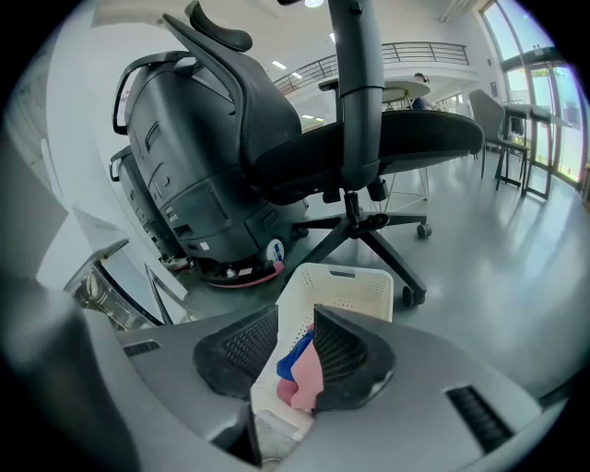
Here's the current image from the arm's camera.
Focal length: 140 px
- How far does the camera sit from the spot at pixel (410, 269)? Tell me briefly.
- About 0.310 m.
- I need to know: is the spot at pixel (365, 183) over 0.4 m from the camera? (yes/no)
- no
- Of the spot at pixel (418, 230) and the spot at pixel (362, 156), which lies nearer to the camera? Answer in a sentence.
- The spot at pixel (362, 156) is closer to the camera.
- Guess how far the spot at pixel (398, 301) is from the lens. Tell me briefly.
- 0.347 m from the camera.
- What is the direct line distance between the spot at pixel (362, 156) and the spot at pixel (410, 269)? Tell me briefly.
- About 0.330 m.
- Work out how far the spot at pixel (282, 273) is from the camera's viewpoint. Answer in a sentence.
- I'd estimate 0.601 m.
- Guess how far the spot at pixel (195, 279) is from the lens. Tell me briefly.
- 0.759 m or so.
- I'm wondering how far the spot at pixel (398, 301) is from the spot at pixel (418, 230). Tell me briefly.
- Roughly 0.366 m in a straight line.
